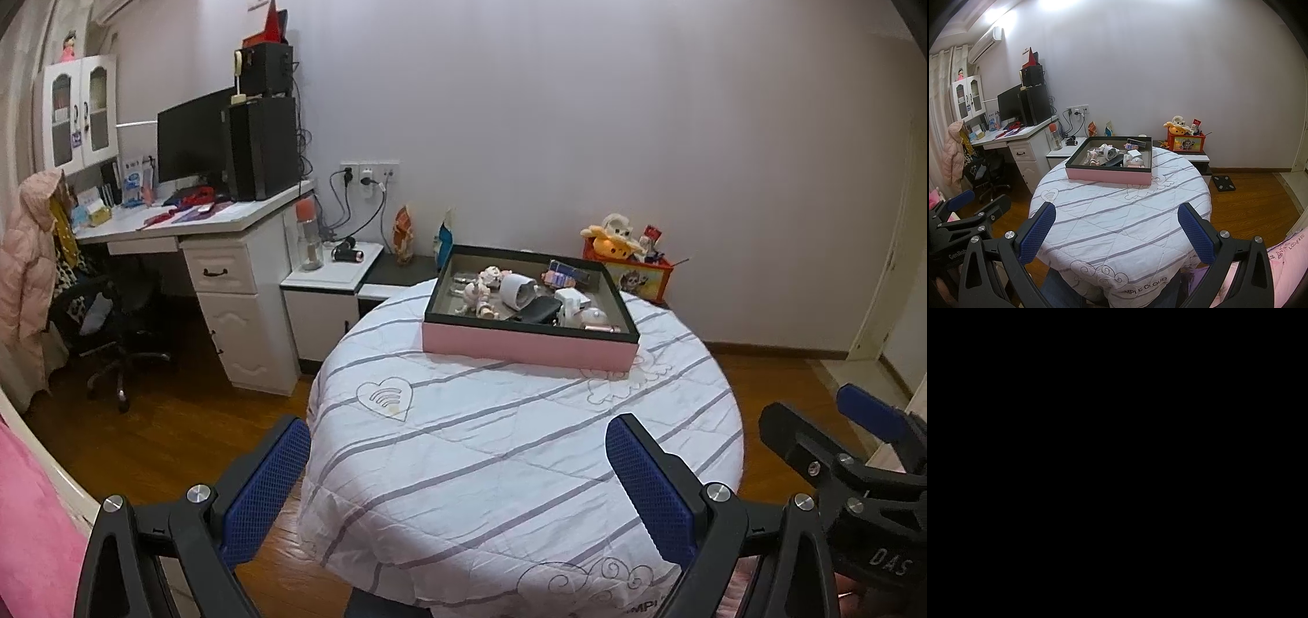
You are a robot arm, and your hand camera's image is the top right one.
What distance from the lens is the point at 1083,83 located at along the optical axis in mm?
1265

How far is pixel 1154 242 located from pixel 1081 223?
0.598ft

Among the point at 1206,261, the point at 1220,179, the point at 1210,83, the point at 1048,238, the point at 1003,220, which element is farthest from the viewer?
the point at 1220,179

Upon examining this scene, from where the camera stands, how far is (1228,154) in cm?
135.5

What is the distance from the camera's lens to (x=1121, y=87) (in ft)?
4.056

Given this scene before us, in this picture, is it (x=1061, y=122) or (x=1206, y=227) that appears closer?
(x=1206, y=227)

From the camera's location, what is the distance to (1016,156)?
115.9 centimetres

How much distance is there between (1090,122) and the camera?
147.5 centimetres

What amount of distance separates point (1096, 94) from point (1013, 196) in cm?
153.4

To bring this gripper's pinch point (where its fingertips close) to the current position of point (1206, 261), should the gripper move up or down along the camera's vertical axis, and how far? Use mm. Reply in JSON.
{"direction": "down", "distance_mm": 24}

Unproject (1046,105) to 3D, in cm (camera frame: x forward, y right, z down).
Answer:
(129.9, -70.9, -58.6)

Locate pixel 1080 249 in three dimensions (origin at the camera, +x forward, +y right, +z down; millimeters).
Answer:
(271, -77, 190)

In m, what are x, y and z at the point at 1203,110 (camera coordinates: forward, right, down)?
(1.194, 0.866, -0.512)

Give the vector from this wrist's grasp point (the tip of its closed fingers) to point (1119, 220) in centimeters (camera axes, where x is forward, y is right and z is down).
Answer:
(20.8, 0.9, 10.4)

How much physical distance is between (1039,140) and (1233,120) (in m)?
1.989

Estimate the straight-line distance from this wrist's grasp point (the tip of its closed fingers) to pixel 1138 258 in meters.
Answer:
0.199

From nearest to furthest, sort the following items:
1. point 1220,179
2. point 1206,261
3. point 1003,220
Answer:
1. point 1206,261
2. point 1003,220
3. point 1220,179

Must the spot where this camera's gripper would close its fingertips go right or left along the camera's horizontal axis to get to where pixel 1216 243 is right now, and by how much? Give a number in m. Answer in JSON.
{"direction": "right", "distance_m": 0.056}

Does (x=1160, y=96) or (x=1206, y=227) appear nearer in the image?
(x=1206, y=227)

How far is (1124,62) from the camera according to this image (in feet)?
3.615

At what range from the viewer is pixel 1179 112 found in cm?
126.1

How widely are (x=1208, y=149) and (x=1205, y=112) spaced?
43.0cm

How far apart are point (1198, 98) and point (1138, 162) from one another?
1.165 metres

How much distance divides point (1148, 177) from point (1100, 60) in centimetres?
123.6

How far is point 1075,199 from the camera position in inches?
16.15

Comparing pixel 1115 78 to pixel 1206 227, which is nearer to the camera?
pixel 1206 227

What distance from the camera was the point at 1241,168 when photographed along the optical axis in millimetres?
1396
